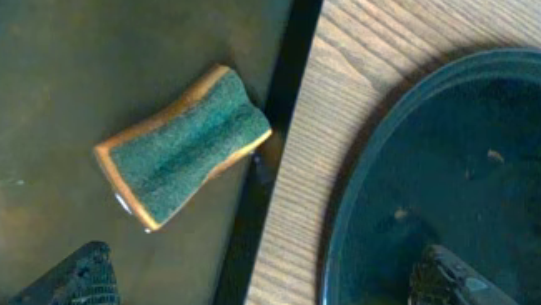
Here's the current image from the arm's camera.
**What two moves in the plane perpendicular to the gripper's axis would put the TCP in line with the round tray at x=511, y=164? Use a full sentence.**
The in-plane displacement from the gripper axis to the round tray at x=511, y=164 amounts to 19.5 centimeters right and 17.4 centimeters down.

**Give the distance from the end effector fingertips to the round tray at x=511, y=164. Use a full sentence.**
The Euclidean distance from the gripper fingertips to the round tray is 38.5 centimeters.

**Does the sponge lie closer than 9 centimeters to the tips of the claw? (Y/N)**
N

